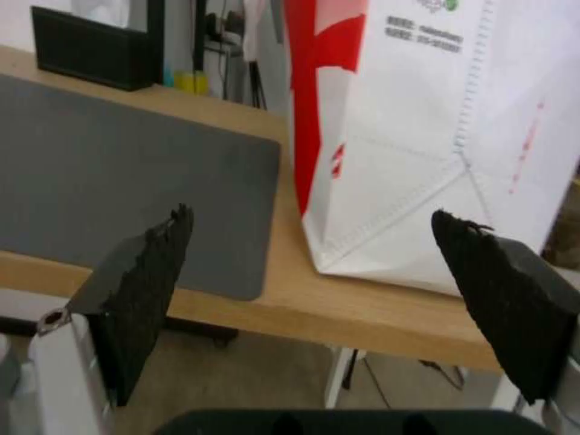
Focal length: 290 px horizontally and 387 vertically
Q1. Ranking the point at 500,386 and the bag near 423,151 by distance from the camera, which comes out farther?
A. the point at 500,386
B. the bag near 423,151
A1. A. the point at 500,386

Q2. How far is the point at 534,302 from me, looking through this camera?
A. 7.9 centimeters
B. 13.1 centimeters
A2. A. 7.9 centimeters

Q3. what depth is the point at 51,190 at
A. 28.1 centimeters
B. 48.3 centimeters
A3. A. 28.1 centimeters

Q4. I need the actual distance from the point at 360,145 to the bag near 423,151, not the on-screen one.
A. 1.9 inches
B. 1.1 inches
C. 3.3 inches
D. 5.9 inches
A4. A. 1.9 inches

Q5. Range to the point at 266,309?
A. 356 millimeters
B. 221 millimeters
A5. B. 221 millimeters

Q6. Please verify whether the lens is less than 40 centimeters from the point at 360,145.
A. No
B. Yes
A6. B. Yes

